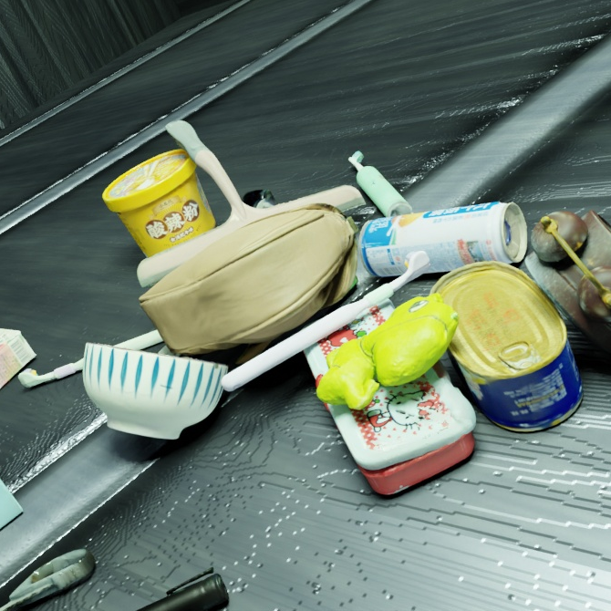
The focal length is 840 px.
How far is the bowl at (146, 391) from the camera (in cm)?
67.6
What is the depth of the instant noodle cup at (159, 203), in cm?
101.1
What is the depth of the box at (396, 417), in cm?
59.5
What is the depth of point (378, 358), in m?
0.53
